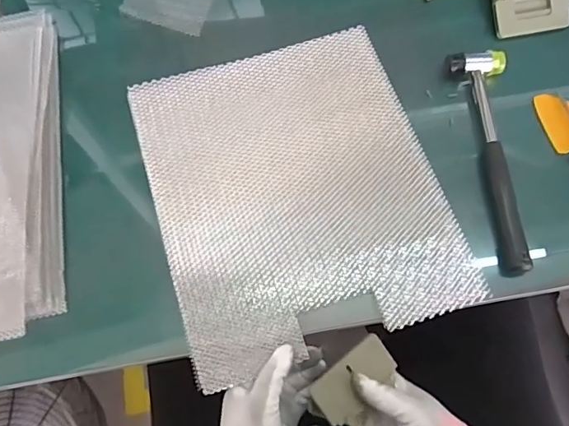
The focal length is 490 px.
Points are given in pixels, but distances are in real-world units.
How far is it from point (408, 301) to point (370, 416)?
0.401 feet

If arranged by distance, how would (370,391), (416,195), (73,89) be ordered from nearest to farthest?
(370,391), (416,195), (73,89)

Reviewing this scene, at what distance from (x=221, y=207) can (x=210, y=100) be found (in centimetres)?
12.6

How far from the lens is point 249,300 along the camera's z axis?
0.458 meters

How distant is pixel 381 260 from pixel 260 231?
0.120m

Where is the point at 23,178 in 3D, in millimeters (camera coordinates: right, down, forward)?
(-251, -33, 479)

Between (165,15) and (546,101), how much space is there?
1.437 ft

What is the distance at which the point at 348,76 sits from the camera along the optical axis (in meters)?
0.535

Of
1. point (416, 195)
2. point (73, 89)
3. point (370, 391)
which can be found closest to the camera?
point (370, 391)

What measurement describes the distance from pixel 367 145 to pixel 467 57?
0.150 metres

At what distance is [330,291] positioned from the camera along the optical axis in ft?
1.504

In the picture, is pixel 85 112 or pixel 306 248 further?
pixel 85 112

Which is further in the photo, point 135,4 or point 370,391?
point 135,4

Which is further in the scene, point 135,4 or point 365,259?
point 135,4

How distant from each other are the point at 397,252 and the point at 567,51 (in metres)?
0.332

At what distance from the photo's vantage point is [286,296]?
456mm

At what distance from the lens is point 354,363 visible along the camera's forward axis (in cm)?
45.9

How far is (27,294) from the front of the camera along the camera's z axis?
447 millimetres

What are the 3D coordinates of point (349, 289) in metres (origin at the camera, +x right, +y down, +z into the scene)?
(0.061, 0.072, 0.459)

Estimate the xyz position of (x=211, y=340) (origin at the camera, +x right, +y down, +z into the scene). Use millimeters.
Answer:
(-67, 116, 448)

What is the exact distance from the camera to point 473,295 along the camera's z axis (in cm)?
44.2

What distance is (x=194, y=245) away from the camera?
468 mm

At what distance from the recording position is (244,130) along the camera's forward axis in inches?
20.52
